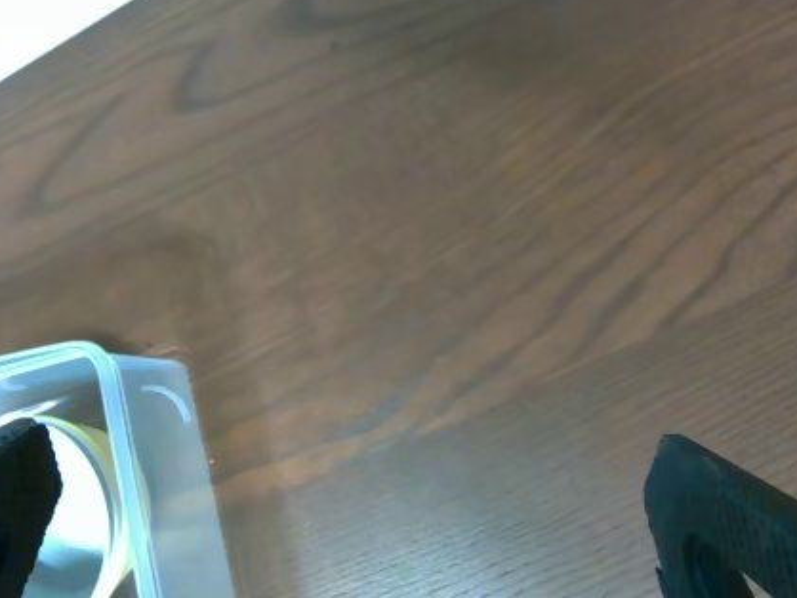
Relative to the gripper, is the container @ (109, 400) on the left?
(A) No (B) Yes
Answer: B
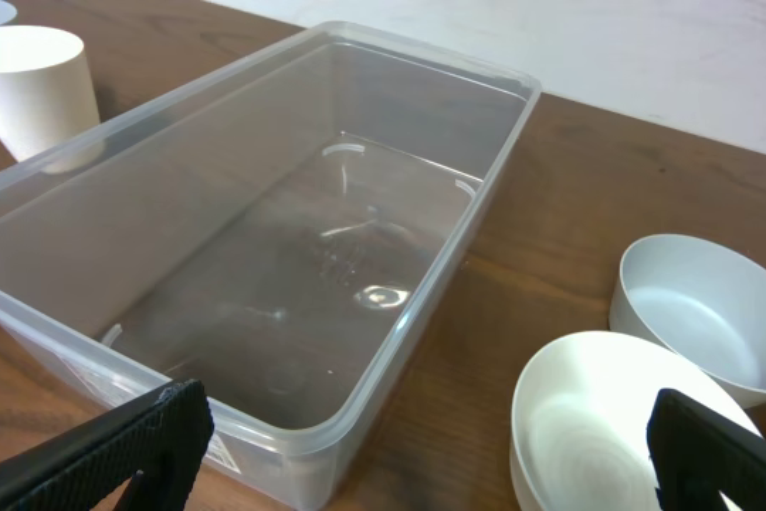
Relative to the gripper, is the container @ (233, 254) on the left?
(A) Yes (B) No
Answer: A
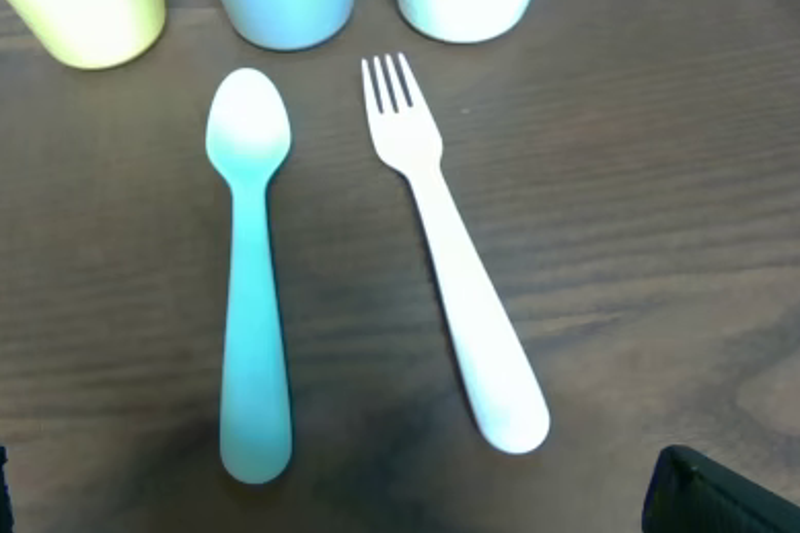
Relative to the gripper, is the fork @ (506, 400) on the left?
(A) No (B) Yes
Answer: A
